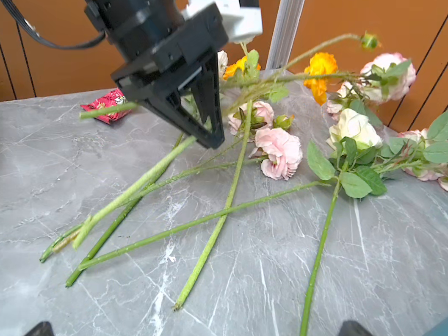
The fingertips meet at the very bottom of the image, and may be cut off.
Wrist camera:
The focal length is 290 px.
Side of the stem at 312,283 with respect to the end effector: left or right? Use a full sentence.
Aligning the TCP with the stem at 312,283 requires a shift to the right.

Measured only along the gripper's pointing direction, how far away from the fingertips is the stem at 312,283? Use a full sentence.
The remaining forward travel before the fingers are even with the stem at 312,283 is 13.6 centimeters.

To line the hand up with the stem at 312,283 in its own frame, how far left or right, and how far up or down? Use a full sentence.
The in-plane displacement from the gripper axis to the stem at 312,283 amounts to 11.4 centimeters right and 12.5 centimeters down.

